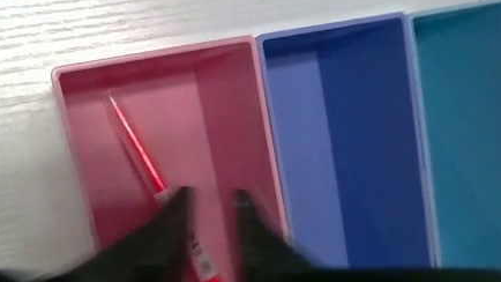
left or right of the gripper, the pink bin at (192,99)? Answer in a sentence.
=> Measured against the claw, the pink bin at (192,99) lies left.
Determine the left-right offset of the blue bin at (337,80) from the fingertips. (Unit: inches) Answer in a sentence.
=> Seen from the wrist camera, the blue bin at (337,80) is offset from the fingertips by 2.5 in right.
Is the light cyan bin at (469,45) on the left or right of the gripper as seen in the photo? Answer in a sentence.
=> To bring the tool in line with the light cyan bin at (469,45), nudge it right.
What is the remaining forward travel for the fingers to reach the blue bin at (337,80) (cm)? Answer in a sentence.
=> Projected onto the approach axis, the distance from the fingertips to the blue bin at (337,80) comes to 10.5 cm.
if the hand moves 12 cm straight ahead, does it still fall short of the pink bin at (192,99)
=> No
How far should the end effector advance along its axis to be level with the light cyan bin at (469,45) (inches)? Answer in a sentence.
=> Depth-wise, along the approach, the light cyan bin at (469,45) lies in front of the fingers by 4.9 in.
